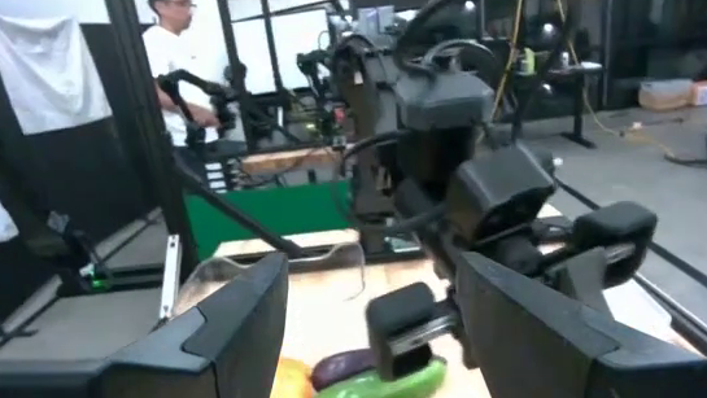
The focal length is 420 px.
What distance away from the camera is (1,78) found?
9.074 ft

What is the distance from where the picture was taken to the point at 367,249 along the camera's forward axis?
0.827 meters

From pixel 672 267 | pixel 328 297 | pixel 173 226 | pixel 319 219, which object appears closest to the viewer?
pixel 328 297

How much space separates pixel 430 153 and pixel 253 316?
23.4 centimetres

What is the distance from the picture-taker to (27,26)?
9.726 ft

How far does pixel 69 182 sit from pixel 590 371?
3.867 metres

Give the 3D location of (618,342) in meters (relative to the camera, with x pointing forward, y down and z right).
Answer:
(0.064, 0.022, 0.040)

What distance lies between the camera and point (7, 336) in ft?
7.674

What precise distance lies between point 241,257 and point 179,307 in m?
0.173

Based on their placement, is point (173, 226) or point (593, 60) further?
point (593, 60)

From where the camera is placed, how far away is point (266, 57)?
12.071 ft

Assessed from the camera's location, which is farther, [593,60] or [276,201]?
[593,60]

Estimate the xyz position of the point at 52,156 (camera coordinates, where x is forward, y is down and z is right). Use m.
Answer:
(3.072, -0.319, -2.246)

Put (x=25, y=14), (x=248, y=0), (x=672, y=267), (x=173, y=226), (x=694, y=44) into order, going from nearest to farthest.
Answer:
(x=173, y=226), (x=672, y=267), (x=25, y=14), (x=248, y=0), (x=694, y=44)

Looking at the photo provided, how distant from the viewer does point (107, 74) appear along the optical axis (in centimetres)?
346.9

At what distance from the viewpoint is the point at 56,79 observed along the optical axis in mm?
3138

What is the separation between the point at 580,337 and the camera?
0.067 m

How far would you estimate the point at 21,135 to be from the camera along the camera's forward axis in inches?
111.90

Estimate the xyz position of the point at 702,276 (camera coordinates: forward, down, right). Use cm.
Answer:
(199.9, 36.6, 163.9)

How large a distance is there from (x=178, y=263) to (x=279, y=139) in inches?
62.32

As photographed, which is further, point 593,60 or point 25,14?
point 593,60

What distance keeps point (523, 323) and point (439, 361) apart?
46.3 cm

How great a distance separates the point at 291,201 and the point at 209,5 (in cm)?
206.2
